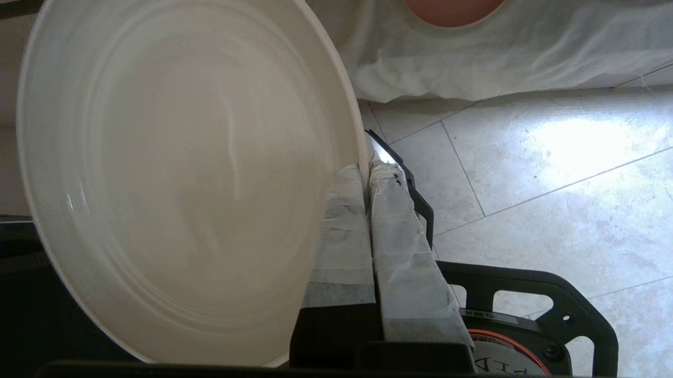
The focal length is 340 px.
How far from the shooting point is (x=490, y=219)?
104.7cm

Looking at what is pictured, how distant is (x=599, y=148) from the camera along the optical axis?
37.10 inches

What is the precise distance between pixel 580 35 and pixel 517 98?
0.45 meters

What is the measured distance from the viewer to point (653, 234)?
36.47 inches

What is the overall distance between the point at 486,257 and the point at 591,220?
1.013 feet

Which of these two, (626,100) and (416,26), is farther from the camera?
(626,100)

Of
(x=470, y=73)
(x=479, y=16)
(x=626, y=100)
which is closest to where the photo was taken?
(x=479, y=16)

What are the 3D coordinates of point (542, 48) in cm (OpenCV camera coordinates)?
(35.3, -24.8, 57.9)

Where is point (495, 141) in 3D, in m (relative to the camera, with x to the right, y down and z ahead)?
(0.473, -0.151, 1.021)

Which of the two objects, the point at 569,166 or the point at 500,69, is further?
the point at 569,166

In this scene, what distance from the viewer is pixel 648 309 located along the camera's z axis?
950 millimetres

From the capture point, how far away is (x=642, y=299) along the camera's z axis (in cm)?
95.0

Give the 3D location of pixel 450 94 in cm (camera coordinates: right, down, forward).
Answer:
(25.3, -22.2, 76.8)

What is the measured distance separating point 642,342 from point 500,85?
0.88 m

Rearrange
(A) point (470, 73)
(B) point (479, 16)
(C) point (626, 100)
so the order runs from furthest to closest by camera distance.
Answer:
(C) point (626, 100) → (A) point (470, 73) → (B) point (479, 16)

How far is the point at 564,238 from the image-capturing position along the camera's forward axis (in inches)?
39.02

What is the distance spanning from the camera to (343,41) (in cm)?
64.2

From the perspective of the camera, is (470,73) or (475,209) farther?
(475,209)

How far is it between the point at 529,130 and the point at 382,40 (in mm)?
607

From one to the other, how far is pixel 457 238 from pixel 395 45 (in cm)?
68.1

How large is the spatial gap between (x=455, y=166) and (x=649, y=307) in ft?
2.18

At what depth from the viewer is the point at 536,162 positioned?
994 mm

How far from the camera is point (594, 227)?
0.97 meters
